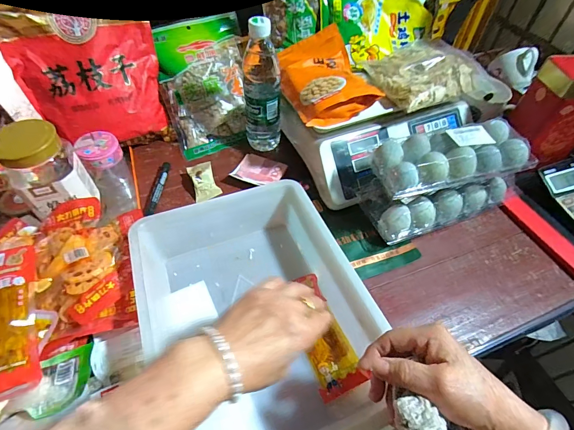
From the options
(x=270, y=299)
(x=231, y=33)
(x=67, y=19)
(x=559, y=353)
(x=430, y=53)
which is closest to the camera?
(x=270, y=299)

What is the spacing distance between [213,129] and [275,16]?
0.24 metres

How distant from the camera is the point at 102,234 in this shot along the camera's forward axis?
49.3 centimetres

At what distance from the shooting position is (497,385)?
0.858ft

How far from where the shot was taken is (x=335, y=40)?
64.5 cm

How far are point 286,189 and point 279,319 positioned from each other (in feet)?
0.86

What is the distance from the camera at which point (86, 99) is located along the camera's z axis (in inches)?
22.81

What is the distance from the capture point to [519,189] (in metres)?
0.59

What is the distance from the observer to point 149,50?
0.61 meters

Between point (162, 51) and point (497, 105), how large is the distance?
26.20 inches

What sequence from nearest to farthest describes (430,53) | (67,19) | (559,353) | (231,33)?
(67,19), (430,53), (231,33), (559,353)

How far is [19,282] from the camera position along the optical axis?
0.37 meters

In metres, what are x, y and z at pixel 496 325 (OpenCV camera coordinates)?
(0.289, 0.152, 0.460)

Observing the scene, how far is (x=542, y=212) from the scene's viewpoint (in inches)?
22.48

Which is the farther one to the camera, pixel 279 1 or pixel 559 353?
pixel 559 353

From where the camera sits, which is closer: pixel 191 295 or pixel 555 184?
pixel 191 295

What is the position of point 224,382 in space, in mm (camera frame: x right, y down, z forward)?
(-46, 124, 246)

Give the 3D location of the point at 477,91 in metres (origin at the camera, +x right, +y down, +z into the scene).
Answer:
(0.371, -0.241, 0.653)

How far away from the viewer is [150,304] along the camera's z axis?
1.265 ft

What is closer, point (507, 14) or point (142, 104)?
point (142, 104)

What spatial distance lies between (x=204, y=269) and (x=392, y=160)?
31.7cm

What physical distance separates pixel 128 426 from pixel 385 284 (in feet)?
1.22

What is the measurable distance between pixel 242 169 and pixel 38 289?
1.152ft
